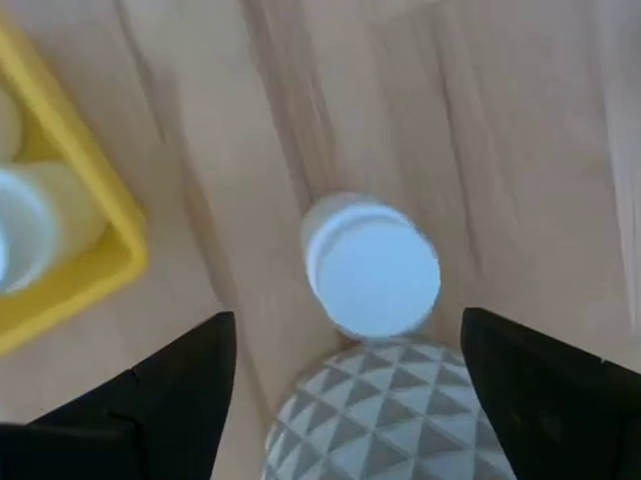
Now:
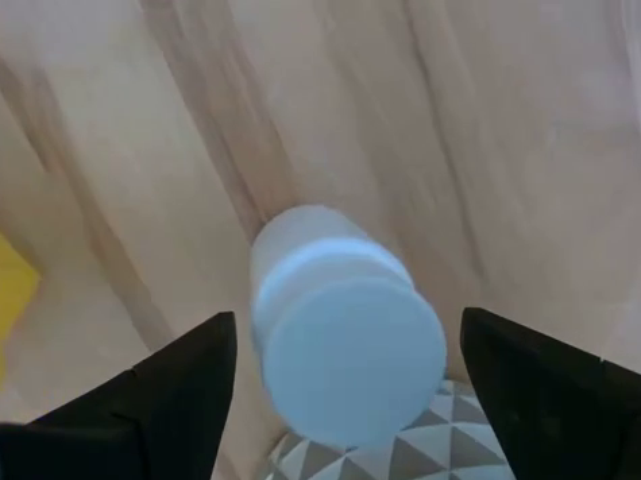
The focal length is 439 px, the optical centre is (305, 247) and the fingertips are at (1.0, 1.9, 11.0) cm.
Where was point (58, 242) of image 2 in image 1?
[162, 195]
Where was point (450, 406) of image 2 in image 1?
[435, 373]
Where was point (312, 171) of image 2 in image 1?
[354, 165]
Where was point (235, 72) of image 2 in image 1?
[309, 88]
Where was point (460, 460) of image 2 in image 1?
[435, 408]
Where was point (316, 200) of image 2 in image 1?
[355, 188]
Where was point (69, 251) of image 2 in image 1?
[168, 204]
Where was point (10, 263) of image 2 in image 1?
[126, 205]
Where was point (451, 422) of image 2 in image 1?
[434, 386]
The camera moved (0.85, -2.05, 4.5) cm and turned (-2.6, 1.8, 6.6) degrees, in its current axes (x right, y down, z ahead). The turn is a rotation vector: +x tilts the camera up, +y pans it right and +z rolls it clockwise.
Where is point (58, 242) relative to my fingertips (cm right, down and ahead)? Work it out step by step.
In image 1: (162, 195)
Lens distortion: small
With the camera's turn undone = (162, 195) rotated by (2.6, -1.8, -6.6) degrees = (139, 192)
Shift in x = 139 - 58 = 81 px
Pixels from centre = 139 - 305 = -166 px
Depth = (focal length * move right - pixels from centre * move ahead) / shift = (439 * 0.85 - (-166) * 4.5) / 81 = (373.15 - (-747)) / 81 = 1120.15 / 81 = 13.8 cm
Right of the camera = (x - centre x) * depth / focal length = (58 - 305) * 13.8 / 439 = -7.8 cm
Down from the camera = (y - centre y) * depth / focal length = (242 - 247) * 13.8 / 439 = -0.2 cm
Offset = (right, down, depth) - fingertips = (-7.8, -0.2, 13.8) - (1.0, 1.9, 11.0) = (-8.8, -2.1, 2.8) cm
Between the fingers? no
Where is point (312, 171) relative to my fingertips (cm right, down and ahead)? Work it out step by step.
In image 1: (354, 165)
Lens distortion: small
With the camera's turn undone = (354, 165) rotated by (2.6, -1.8, -6.6) degrees = (330, 140)
Shift in y = 140 - 171 = -31 px
Pixels from centre = 140 - 247 = -107 px
Depth = (focal length * move down - pixels from centre * move ahead) / shift = (439 * (-2.05) - (-107) * 4.5) / (-31) = (-899.95 - (-481.5)) / (-31) = -418.45 / (-31) = 13.5 cm
Right of the camera = (x - centre x) * depth / focal length = (312 - 305) * 13.5 / 439 = 0.2 cm
Down from the camera = (y - centre y) * depth / focal length = (171 - 247) * 13.5 / 439 = -2.3 cm
Offset = (right, down, depth) - fingertips = (0.2, -2.3, 13.5) - (1.0, 1.9, 11.0) = (-0.8, -4.2, 2.5) cm
Between the fingers? no
